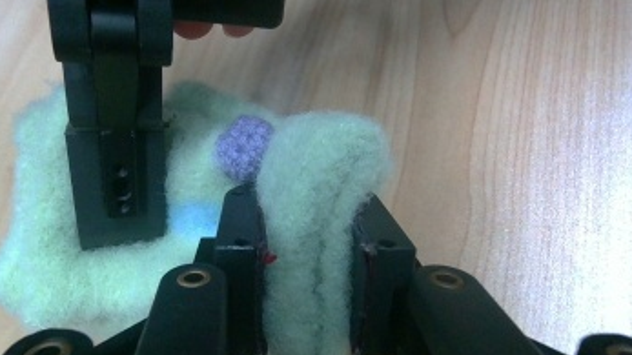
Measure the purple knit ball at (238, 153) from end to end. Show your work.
True size ≈ 1.6 cm
Opposite edges: (229, 178), (252, 116)
Apparent size = √((252 − 229)² + (178 − 116)²) = 66 px
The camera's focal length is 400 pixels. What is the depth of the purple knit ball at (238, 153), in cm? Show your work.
Depth = focal length × true size / apparent size = 400 × 1.6 / 66 = 9.7 cm
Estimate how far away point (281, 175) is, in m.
0.09
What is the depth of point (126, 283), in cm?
9.6
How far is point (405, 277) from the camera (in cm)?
7.3
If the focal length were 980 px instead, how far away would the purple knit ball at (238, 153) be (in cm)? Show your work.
Depth = focal length × true size / apparent size = 980 × 1.6 / 66 = 23.8 cm
